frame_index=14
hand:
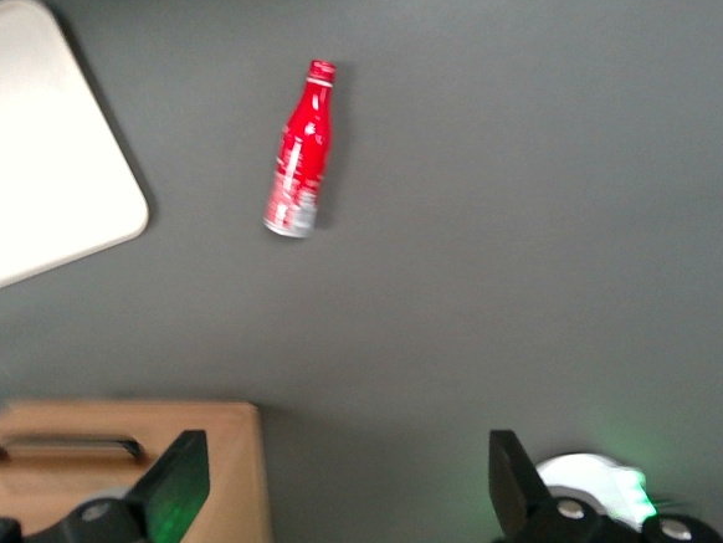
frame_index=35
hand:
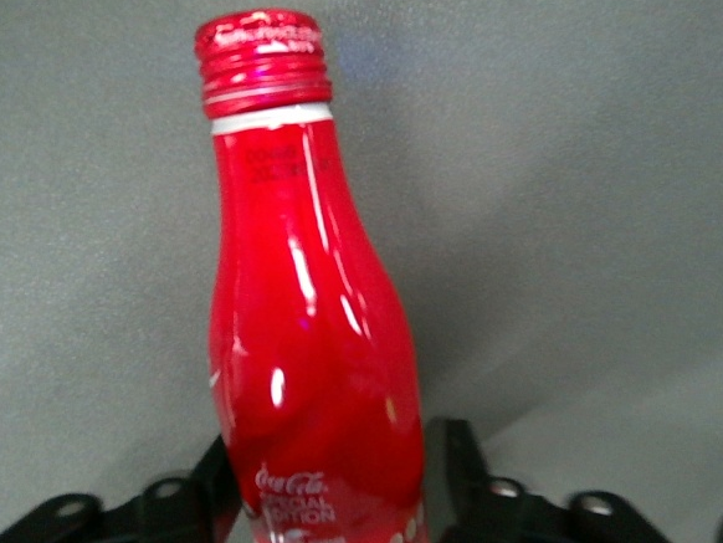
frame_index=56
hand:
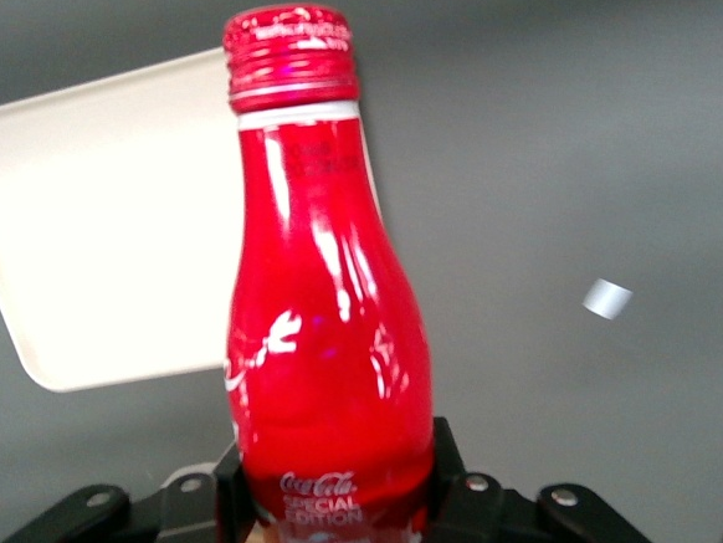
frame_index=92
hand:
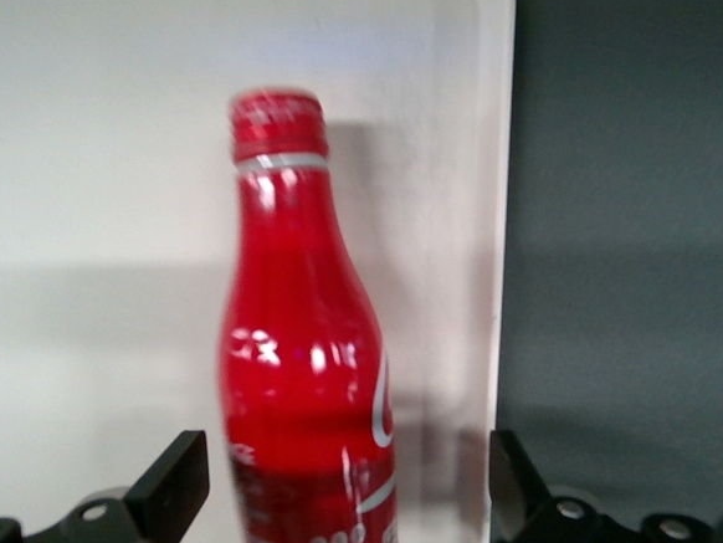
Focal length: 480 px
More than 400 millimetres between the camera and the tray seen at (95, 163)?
No.
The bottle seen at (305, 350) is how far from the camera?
133 millimetres or so.
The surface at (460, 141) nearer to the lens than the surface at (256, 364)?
No.
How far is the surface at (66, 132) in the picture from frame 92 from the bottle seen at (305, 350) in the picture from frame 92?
Close to 146 millimetres.
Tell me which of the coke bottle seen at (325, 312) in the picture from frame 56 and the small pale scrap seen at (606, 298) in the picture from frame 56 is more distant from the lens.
I'd go with the small pale scrap.
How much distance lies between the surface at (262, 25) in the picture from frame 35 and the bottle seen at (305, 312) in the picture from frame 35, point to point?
My estimate is 61 millimetres.
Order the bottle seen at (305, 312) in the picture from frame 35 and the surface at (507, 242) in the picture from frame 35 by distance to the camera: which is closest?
the bottle seen at (305, 312) in the picture from frame 35
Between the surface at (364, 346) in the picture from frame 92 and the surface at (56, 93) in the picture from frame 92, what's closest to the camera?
The surface at (364, 346) in the picture from frame 92 is nearer.
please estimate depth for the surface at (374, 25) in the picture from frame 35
It's roughly 127 millimetres from the lens.
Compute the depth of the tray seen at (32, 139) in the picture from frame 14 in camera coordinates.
557 millimetres or so.
